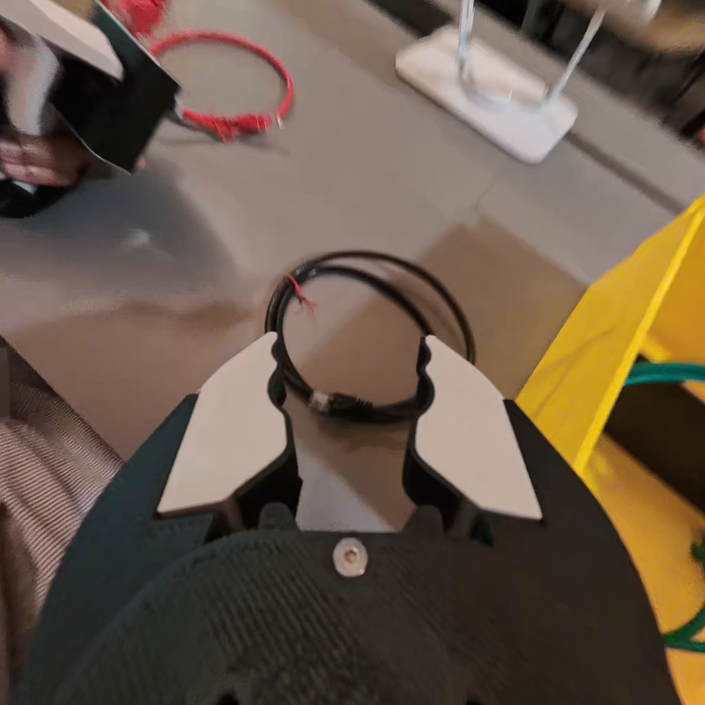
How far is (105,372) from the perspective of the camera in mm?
190

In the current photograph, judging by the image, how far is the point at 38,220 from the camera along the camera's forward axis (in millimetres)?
217

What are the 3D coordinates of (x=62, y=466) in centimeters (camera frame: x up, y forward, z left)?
(-9.5, 24.6, 24.1)

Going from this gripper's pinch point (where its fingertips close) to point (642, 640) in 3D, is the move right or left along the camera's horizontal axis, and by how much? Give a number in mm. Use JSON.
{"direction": "right", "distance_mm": 45}

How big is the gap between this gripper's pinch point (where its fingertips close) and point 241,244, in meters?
0.15

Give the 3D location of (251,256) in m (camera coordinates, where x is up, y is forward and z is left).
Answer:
(0.078, 0.239, 0.082)

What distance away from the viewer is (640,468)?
0.23 m

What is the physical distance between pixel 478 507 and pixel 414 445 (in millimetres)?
19

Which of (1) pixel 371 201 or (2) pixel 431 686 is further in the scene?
(1) pixel 371 201

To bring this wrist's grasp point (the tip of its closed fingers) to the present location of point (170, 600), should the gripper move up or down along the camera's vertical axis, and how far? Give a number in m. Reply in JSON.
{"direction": "down", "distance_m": 0.045}

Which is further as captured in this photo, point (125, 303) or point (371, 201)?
point (371, 201)

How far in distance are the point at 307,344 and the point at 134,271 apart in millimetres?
137

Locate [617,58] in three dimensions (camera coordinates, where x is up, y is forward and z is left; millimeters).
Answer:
(2239, 2253, -2018)

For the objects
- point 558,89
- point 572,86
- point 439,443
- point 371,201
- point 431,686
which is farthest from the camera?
point 572,86

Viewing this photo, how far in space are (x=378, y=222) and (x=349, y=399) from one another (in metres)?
0.18

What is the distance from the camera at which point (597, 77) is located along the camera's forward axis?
2101 millimetres

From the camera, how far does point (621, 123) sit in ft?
1.41

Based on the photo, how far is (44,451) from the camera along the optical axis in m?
0.25

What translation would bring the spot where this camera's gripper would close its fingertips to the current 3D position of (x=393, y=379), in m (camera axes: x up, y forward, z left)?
(-0.027, 0.077, -0.031)

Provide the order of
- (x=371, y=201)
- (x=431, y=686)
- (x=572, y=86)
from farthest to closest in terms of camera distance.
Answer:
(x=572, y=86)
(x=371, y=201)
(x=431, y=686)

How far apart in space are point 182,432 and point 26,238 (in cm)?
25.2

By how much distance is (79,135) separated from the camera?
15.6 cm

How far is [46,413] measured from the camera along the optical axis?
267 mm

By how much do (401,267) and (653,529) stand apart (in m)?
0.27

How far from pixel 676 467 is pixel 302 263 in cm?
31.1

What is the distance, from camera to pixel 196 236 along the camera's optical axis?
0.24 m

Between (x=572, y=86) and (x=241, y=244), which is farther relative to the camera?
(x=572, y=86)
